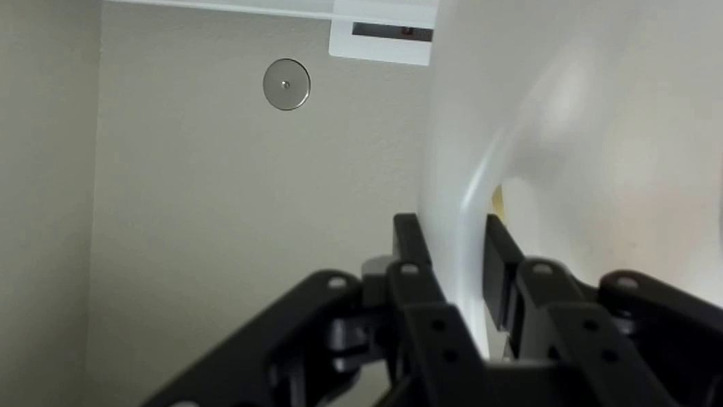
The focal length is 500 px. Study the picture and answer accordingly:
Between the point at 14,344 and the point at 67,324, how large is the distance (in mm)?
133

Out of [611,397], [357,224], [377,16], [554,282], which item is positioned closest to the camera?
[611,397]

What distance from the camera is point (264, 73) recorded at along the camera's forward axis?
1026 millimetres

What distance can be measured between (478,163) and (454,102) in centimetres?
2.0

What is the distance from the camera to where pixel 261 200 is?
1072 millimetres

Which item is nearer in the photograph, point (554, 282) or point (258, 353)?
point (258, 353)

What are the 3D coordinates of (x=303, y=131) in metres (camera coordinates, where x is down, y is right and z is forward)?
(-0.149, -0.120, 1.031)

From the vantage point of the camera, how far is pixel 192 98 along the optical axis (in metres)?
1.06

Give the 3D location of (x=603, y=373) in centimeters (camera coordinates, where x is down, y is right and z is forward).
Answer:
(2.8, 4.0, 8.5)

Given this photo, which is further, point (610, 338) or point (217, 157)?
point (217, 157)

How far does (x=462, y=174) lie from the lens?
6.06 inches

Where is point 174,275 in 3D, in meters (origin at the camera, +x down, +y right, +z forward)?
(0.163, -0.422, 1.135)

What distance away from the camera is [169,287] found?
3.744 ft

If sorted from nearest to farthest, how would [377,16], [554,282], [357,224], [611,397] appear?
[611,397] < [554,282] < [377,16] < [357,224]

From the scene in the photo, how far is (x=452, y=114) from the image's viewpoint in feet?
0.51

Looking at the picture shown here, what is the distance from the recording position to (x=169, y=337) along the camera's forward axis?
116.1 centimetres

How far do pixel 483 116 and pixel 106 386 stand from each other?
132.4 centimetres

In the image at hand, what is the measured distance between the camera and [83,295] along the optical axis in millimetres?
1161

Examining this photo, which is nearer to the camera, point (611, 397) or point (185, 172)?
point (611, 397)

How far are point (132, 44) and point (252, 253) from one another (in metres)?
0.52

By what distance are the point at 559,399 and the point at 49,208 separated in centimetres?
115.8

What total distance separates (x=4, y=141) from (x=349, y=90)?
644mm

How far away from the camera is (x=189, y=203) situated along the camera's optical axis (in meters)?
1.10
